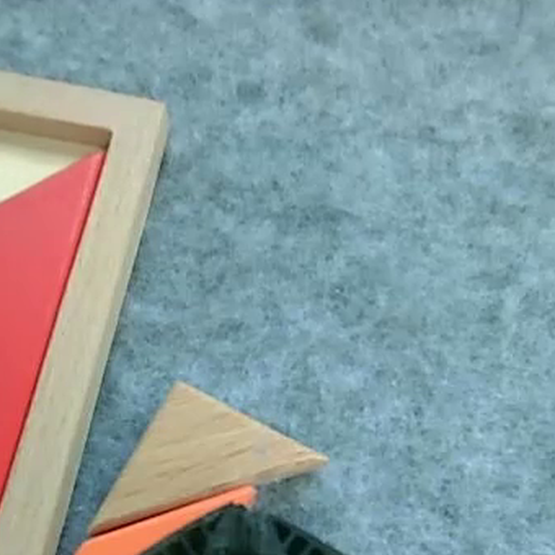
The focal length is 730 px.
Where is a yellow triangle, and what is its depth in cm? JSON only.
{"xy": [199, 451], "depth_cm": 14.2}
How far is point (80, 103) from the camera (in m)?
0.164
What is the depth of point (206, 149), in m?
0.171
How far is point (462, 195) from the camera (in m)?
0.171
